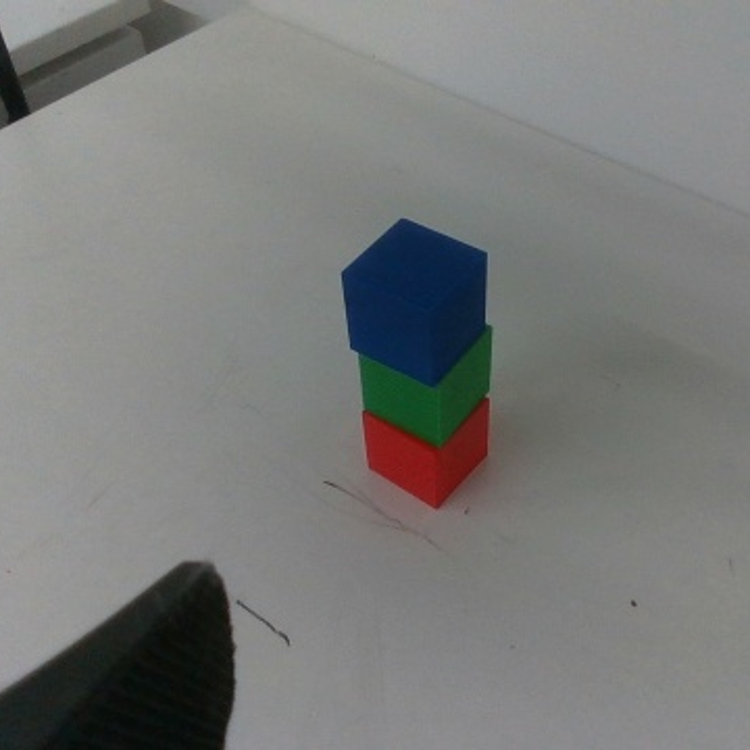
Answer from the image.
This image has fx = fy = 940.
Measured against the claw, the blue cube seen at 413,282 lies left.
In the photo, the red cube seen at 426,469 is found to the left of the gripper.
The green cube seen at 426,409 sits 35.7 cm from the gripper's fingertips.
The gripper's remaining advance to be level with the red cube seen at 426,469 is 36.2 cm.
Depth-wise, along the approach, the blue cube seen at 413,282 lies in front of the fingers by 31.9 cm.
